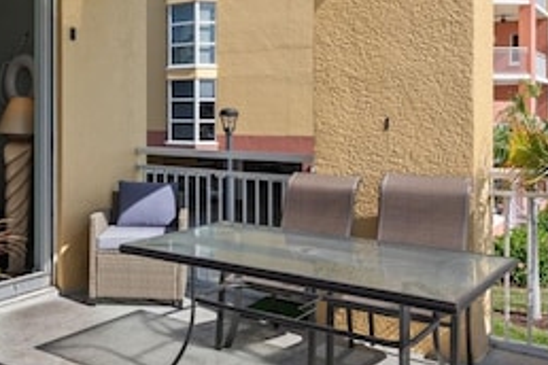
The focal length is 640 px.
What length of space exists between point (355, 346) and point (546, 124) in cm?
172

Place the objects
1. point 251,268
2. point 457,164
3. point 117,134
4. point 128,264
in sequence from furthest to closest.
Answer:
point 117,134
point 128,264
point 457,164
point 251,268

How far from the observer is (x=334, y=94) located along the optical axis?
4282 mm

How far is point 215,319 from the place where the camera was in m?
4.46

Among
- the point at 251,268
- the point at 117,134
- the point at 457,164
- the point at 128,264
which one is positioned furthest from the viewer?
the point at 117,134

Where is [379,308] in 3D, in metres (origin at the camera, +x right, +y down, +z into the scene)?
(0.47, 0.58, 3.21)

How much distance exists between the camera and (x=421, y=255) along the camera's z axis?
3.19m

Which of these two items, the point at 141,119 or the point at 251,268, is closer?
the point at 251,268

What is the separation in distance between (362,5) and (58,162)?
2644 millimetres

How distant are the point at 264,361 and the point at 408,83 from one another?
1.87 meters

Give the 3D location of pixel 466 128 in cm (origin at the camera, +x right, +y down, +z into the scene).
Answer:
(109, -33, 391)

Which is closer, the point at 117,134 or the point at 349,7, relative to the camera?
the point at 349,7

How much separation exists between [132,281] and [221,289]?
1.27 metres

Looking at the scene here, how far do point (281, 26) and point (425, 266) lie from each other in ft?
46.1

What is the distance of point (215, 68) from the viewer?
1755cm

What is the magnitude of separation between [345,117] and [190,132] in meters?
14.5

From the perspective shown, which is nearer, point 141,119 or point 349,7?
point 349,7

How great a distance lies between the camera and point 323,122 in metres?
4.35

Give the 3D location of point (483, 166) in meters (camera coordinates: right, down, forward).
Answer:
(1.21, -0.12, 4.03)

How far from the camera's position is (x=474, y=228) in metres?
3.98

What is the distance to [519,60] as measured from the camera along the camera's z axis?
2072 cm

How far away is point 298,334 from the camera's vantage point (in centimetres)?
434

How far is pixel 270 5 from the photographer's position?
1639 centimetres
